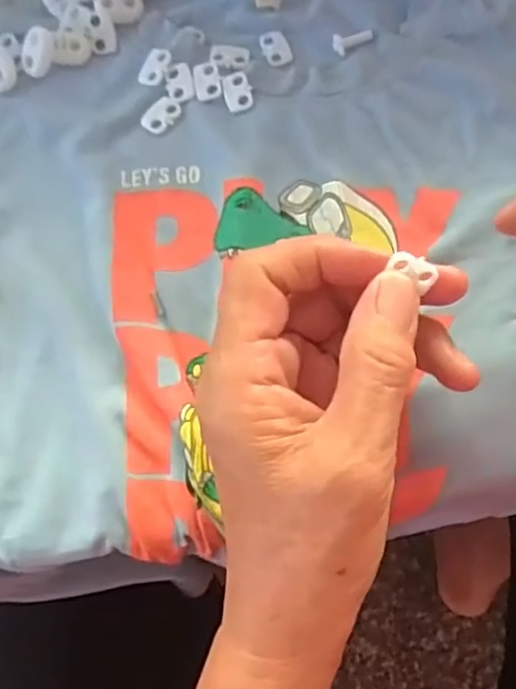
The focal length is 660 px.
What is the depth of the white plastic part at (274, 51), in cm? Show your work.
Endpoints: (269, 31), (282, 66)
Actual size: about 1.7 cm
Apparent size = sqrt((282 - 269)^2 + (66 - 31)^2) = 37 px
Depth = focal length * actual size / apparent size = 660 * 1.7 / 37 = 30.3 cm
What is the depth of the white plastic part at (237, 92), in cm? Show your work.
Endpoints: (233, 72), (243, 111)
Actual size: about 1.8 cm
Apparent size = sqrt((243 - 233)^2 + (111 - 72)^2) = 40 px
Depth = focal length * actual size / apparent size = 660 * 1.8 / 40 = 29.7 cm
